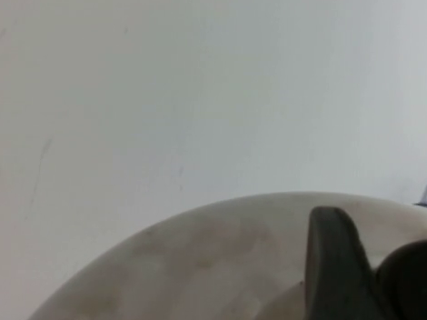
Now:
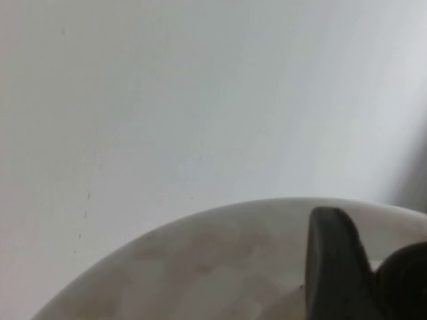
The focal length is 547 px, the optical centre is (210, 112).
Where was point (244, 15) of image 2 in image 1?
out of view
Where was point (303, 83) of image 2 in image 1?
[378, 16]
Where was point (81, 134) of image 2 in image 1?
[163, 116]
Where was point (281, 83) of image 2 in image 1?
[352, 22]
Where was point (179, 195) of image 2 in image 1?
[269, 151]
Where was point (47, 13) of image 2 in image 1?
[106, 17]
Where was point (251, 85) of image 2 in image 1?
[320, 32]
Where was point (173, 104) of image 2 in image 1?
[244, 69]
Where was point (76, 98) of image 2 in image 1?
[151, 86]
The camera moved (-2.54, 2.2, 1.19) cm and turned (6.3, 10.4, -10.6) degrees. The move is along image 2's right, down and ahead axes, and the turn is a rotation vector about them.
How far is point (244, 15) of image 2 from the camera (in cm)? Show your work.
Same point in image 1: out of view, so can't triangulate
Depth by eye ≈ 51.7 cm
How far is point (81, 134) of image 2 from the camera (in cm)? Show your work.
Same point in image 1: (163, 116)
Lens distortion: small
Corrected for the turn = (163, 116) rotated by (-6.3, -10.4, 10.6) degrees = (54, 159)
Disparity in x = 54 - 81 = -27 px
Pixels from centre = 54 - 210 = -156 px
Depth = (focal length × move right - pixels from centre × move ahead) / disparity = (547 × (-2.54) - (-156) × 1.19) / (-27) = (-1389.38 - (-185.64)) / (-27) = -1203.74 / (-27) = 44.6 cm
